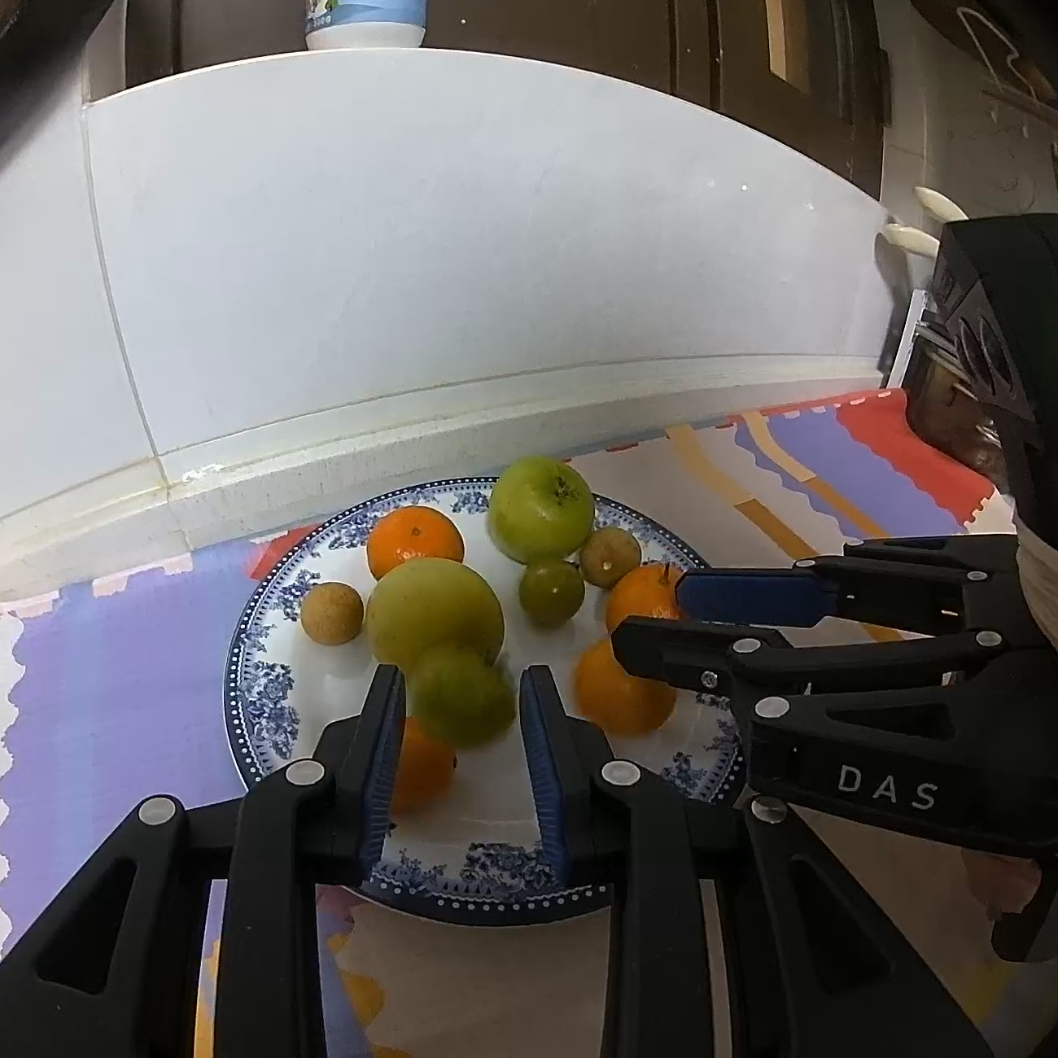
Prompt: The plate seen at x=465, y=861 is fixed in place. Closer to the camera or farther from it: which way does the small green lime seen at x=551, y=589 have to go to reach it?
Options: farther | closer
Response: closer

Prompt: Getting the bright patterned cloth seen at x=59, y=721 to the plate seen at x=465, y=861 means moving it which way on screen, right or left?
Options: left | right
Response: right

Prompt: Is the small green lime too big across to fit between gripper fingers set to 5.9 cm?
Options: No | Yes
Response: No

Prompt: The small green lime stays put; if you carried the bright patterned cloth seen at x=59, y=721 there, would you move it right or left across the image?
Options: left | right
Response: right

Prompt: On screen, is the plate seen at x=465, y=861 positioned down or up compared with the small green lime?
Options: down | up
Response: down

